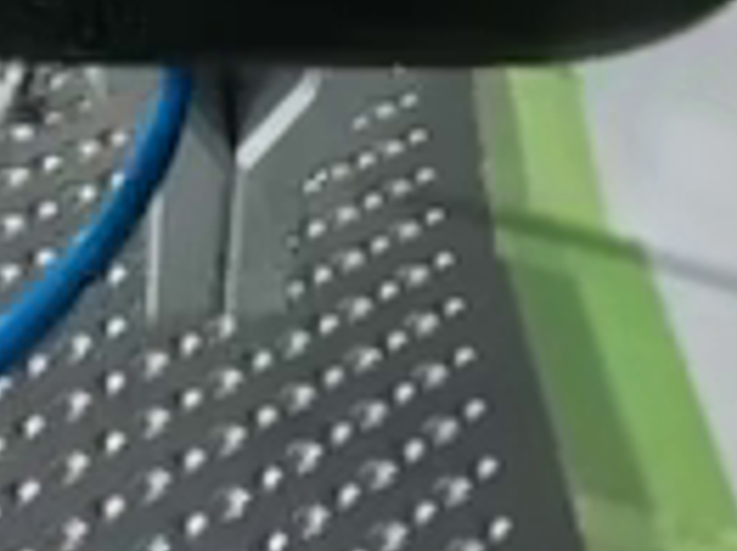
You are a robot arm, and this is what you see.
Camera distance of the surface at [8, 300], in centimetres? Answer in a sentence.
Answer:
In this image, the depth of the surface at [8, 300] is roughly 42.3 centimetres.
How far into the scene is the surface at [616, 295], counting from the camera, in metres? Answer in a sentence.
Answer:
The range from the camera to the surface at [616, 295] is 0.531 metres.
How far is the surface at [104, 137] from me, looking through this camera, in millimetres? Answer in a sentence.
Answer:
From the viewpoint of this photo, the surface at [104, 137] is 491 millimetres away.
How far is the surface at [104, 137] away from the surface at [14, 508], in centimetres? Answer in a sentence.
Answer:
From the surface at [104, 137] to the surface at [14, 508] it is 14.8 centimetres.
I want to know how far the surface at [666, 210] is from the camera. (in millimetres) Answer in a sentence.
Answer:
The surface at [666, 210] lies at roughly 581 millimetres from the camera.
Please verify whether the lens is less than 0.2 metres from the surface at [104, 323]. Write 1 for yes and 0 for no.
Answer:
0
